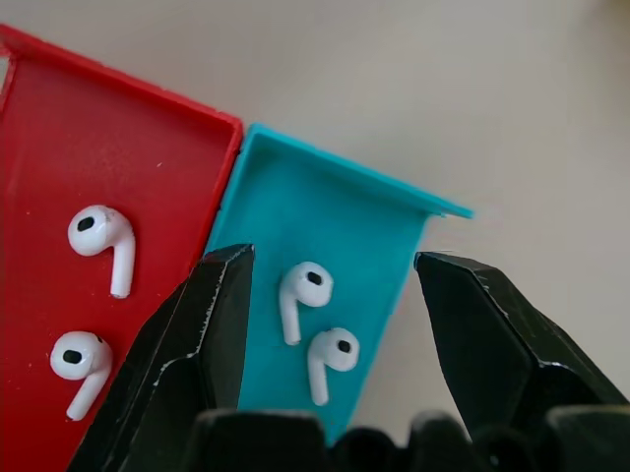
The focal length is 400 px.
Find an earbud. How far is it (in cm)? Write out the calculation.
Pixel: (96, 228)
Edge pixels: (80, 210), (132, 272)
Apparent size = sqrt((132 - 80)^2 + (272 - 210)^2) = 81 px
Physical size ≈ 2.5 cm
Depth = focal length * physical size / apparent size = 400 * 2.5 / 81 = 12.3 cm
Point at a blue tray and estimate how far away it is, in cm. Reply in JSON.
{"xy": [300, 202], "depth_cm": 13.8}
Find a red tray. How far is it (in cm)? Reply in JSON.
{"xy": [93, 135], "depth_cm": 12.6}
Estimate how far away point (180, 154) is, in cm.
13.0
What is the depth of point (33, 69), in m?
0.12
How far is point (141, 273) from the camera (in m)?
0.13
